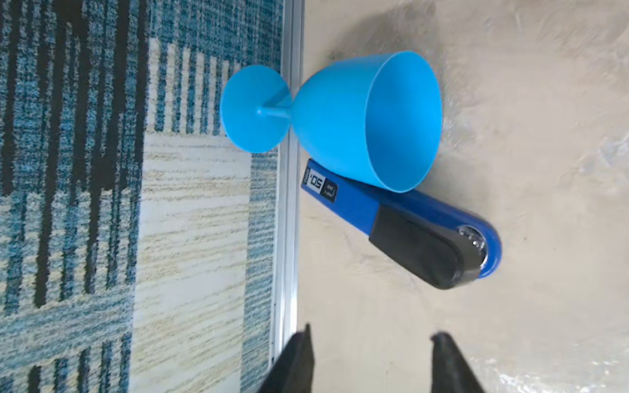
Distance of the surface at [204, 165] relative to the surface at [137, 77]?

89mm

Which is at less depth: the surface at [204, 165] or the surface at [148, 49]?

the surface at [148, 49]

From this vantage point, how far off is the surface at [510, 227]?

234mm

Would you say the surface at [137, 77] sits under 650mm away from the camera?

yes

